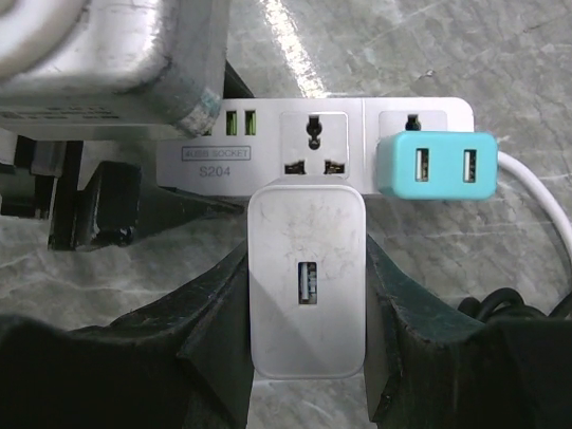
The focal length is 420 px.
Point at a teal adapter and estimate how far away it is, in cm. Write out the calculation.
Location: (421, 165)
Edges: (436, 198), (437, 132)
Span in pixels = √((437 - 436)² + (198 - 132)²) = 66 px
True span ≈ 2.5 cm
Depth = focal length × true span / span in pixels = 420 × 2.5 / 66 = 15.9 cm
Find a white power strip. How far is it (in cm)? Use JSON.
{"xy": [259, 142], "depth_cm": 20.5}
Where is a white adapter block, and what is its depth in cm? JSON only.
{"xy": [307, 220], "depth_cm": 11.1}
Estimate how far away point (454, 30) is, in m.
0.24
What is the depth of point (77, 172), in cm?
14.7
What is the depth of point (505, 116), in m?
0.24
